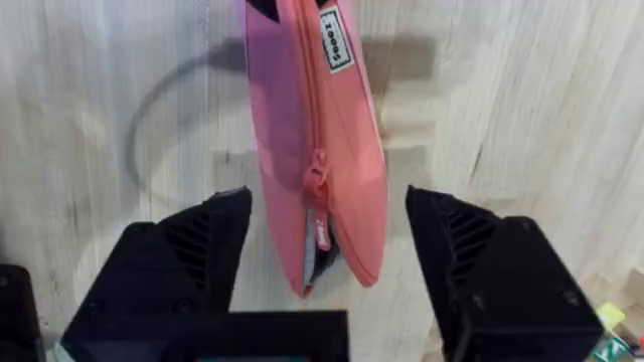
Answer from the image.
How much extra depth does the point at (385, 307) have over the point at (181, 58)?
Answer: 0.093 metres.
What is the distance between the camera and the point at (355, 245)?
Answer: 0.241 metres.
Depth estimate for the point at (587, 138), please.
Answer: 0.317 metres.
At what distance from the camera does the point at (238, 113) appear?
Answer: 0.290 metres.
